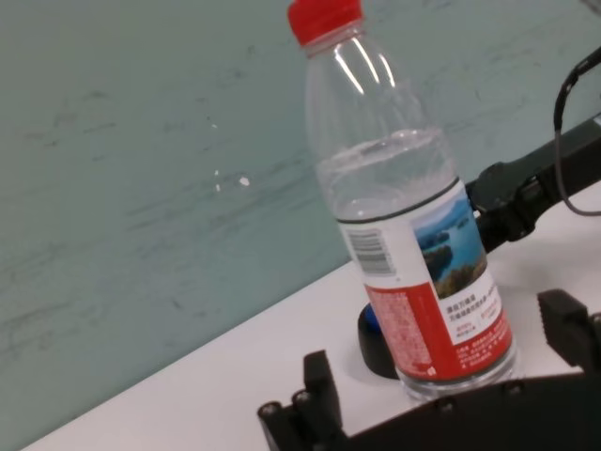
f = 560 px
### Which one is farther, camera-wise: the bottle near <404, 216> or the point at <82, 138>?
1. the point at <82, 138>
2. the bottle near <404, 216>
1

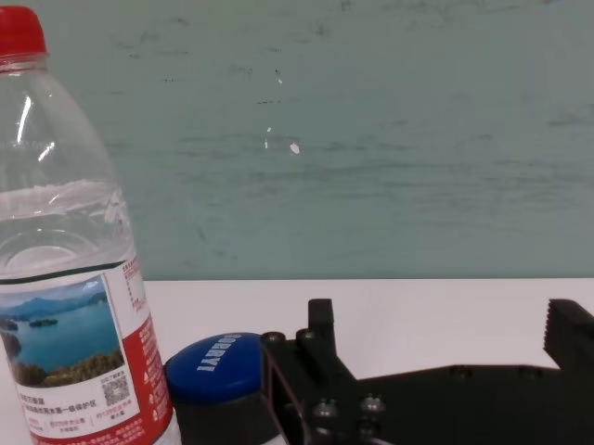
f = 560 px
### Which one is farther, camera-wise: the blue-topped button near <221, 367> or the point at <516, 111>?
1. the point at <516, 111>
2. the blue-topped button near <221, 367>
1

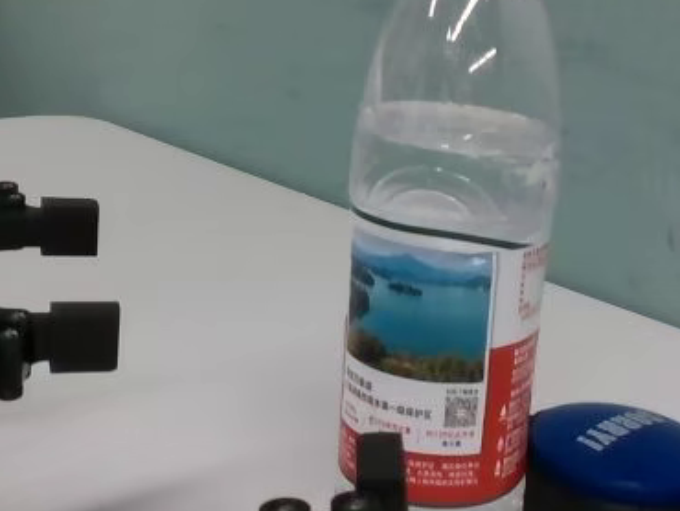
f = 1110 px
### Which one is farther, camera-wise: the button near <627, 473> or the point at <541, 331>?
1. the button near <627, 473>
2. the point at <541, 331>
2

